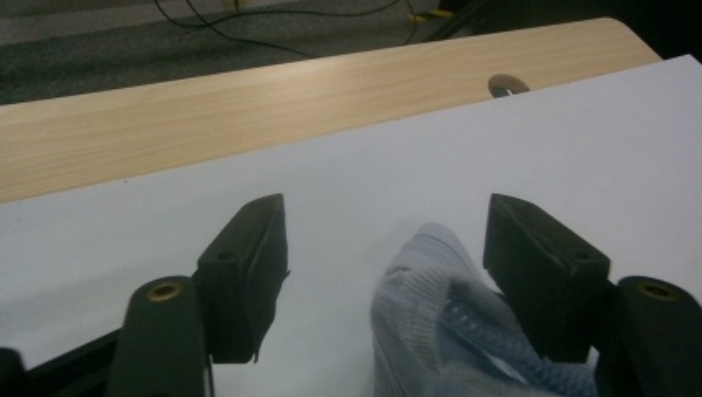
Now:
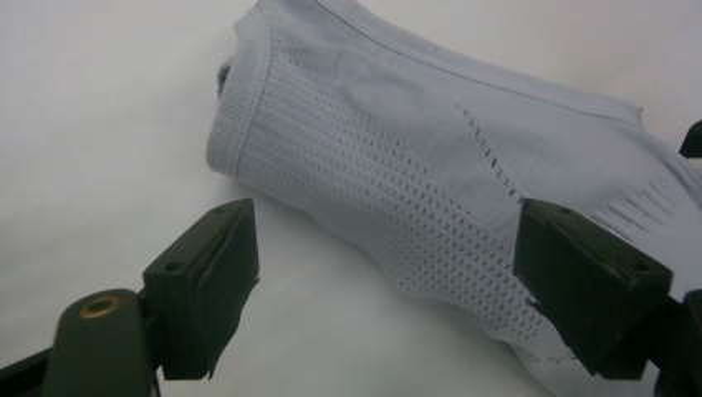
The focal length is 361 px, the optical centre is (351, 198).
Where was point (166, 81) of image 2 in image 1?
[336, 256]
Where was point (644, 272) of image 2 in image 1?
on the gripper
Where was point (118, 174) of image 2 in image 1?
[296, 345]
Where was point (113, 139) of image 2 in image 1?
[294, 310]
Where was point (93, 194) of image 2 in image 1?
[277, 362]
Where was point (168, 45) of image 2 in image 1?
[339, 219]
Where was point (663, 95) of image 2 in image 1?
out of view
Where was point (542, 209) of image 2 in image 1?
on the gripper
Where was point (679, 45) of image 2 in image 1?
out of view
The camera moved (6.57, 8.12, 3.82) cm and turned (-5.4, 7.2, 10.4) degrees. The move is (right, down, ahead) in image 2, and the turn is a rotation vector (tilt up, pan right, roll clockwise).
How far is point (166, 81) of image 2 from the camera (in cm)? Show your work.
In image 1: (336, 256)
Lens distortion: small
Corrected for the turn = (336, 256) rotated by (5.4, -7.2, -10.4) degrees = (298, 228)
Parallax in y = 228 - 81 = 147 px
Pixels from centre = 228 - 198 = 30 px
Depth = (focal length · move down - pixels from centre · move ahead) / parallax = (361 · 8.12 - 30 · 3.82) / 147 = (2931.32 - 114.6) / 147 = 2816.72 / 147 = 19.2 cm
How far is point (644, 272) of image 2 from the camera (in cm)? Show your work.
In image 1: it moves with the camera, so can't triangulate
Estimated depth ≈ 6.5 cm
